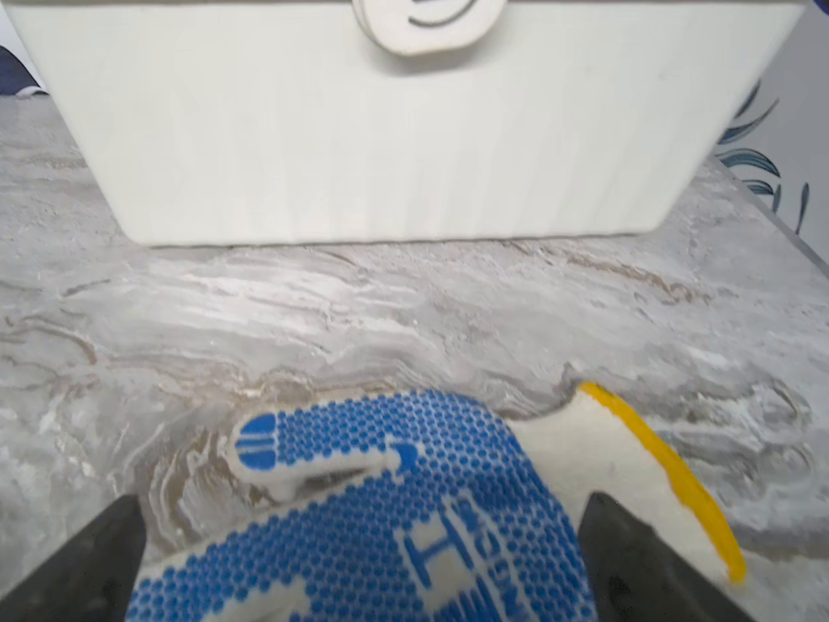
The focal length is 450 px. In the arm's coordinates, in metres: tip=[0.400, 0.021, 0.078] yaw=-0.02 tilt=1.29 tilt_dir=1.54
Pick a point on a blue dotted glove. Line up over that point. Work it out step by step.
Blue dotted glove: pixel (424, 572)
Spot straight below the gripper: (366, 606)
Gap right in the image ≈ 0.019 m
Gap up in the image ≈ 0.008 m
Image right, in the arm's axes = (cos(yaw), sin(yaw)) = (cos(-0.02), sin(-0.02)) = (1.000, -0.020)
Image up, in the arm's axes = (-sin(yaw), cos(yaw)) = (0.020, 1.000)
Move = gap right · image right + gap up · image up = 0.019 · (1.000, -0.020) + 0.008 · (0.020, 1.000) = (0.019, 0.008) m
Goal = tip + move = (0.400, 0.021) + (0.019, 0.008) = (0.419, 0.029) m
Length of the move = √(0.019² + 0.008²) = 0.021 m
Already lined up (within 0.02 m)? 0.021 ≥ 0.02, so no
